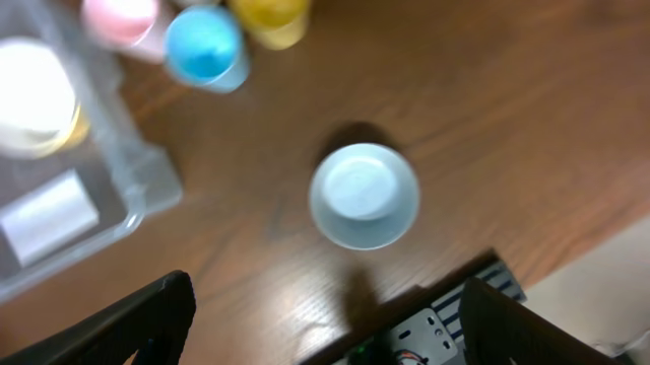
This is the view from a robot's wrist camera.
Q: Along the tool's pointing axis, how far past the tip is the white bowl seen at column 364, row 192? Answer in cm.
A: 30.0 centimetres
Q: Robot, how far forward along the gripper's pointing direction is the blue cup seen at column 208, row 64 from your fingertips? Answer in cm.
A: 33.8 centimetres
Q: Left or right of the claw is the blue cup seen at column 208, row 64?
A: left
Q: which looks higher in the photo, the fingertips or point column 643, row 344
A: the fingertips
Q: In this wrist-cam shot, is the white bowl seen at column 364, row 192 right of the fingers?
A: yes
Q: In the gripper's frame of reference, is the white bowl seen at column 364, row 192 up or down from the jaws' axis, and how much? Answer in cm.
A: down: 11.3 centimetres
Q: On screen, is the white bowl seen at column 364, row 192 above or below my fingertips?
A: above
